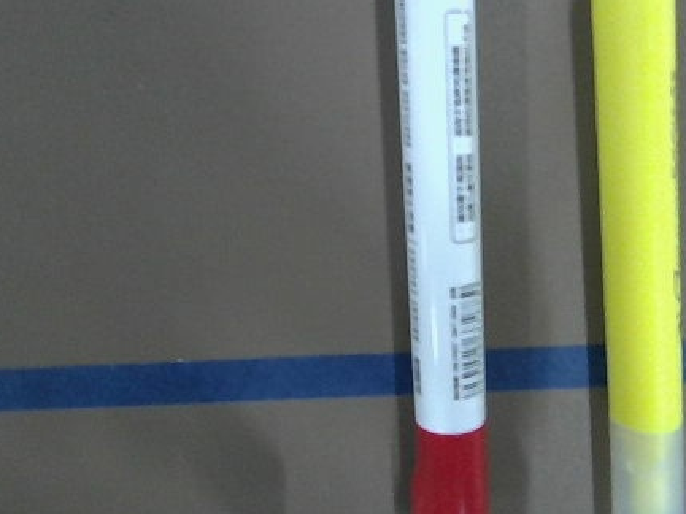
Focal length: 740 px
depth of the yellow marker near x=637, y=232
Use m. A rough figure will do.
0.14
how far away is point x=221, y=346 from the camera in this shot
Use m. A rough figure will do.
0.17
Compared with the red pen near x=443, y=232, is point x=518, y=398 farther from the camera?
Yes.
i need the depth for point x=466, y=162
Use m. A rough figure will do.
0.14
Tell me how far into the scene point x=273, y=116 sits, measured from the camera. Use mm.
153
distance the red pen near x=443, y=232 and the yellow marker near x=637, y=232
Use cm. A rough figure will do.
4
